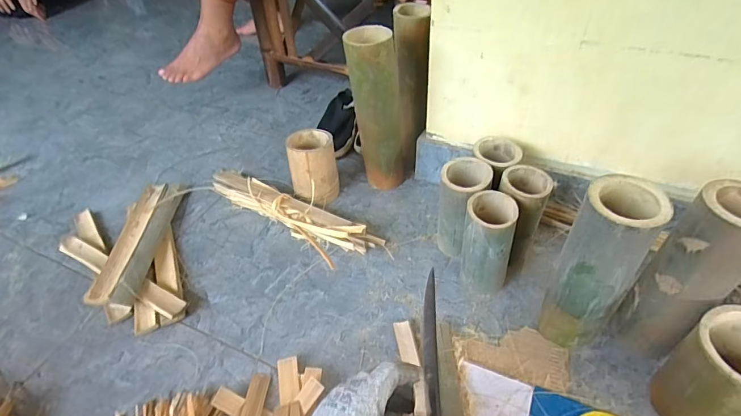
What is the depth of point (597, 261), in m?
0.506
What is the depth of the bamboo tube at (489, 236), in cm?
66.4
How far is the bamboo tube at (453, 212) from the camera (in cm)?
72.1
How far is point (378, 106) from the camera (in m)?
0.767
